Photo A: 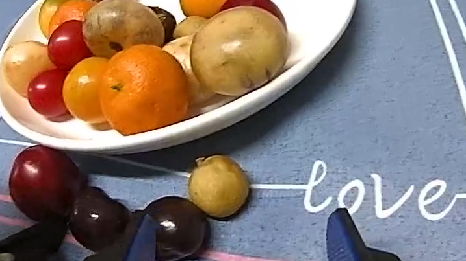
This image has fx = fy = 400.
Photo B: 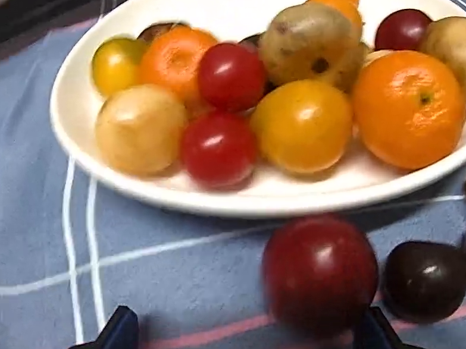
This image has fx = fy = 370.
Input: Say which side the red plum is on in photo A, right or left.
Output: Left.
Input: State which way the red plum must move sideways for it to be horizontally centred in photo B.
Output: Left.
